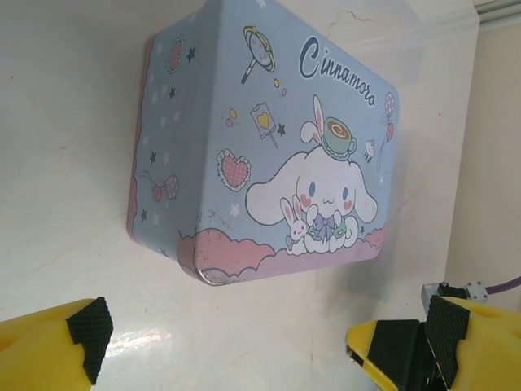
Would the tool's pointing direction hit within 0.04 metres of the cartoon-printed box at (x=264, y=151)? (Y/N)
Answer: Y
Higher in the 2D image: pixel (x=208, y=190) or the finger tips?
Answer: pixel (x=208, y=190)
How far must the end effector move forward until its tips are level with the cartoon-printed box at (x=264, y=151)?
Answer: 0.073 metres
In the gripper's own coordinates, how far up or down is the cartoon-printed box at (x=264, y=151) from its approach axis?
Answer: 0.026 metres up
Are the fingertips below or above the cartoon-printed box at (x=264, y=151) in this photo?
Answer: below
